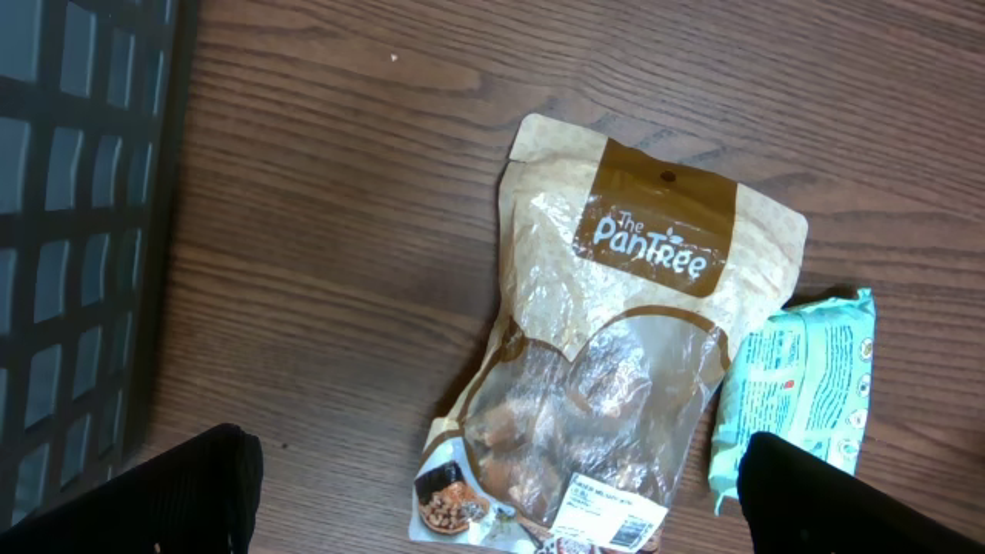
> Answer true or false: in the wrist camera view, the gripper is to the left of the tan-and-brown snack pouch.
true
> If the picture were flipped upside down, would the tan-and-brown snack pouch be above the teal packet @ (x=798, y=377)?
no
